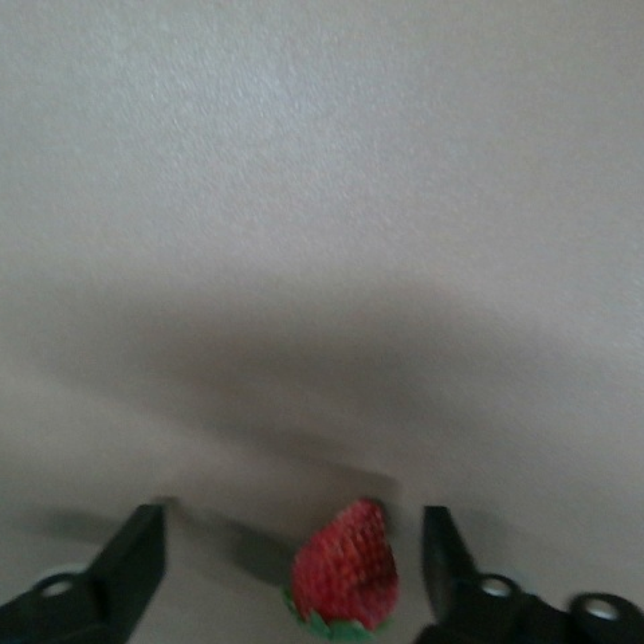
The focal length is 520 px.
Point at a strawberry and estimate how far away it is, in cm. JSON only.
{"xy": [344, 596], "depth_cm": 13.3}
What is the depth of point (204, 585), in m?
0.157
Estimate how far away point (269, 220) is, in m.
0.139
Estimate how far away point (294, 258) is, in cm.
14.1
